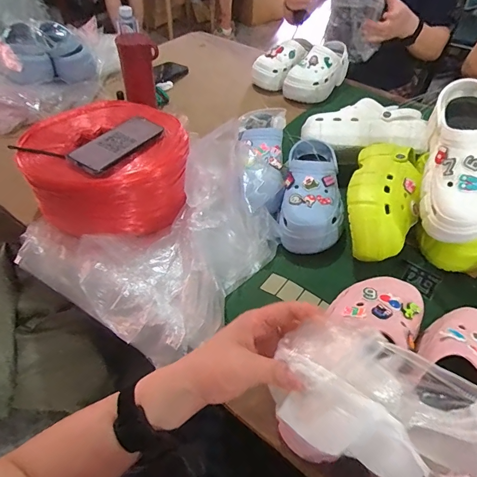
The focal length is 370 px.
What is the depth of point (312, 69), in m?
0.978
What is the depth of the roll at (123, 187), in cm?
66.3
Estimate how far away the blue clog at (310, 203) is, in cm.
67.9
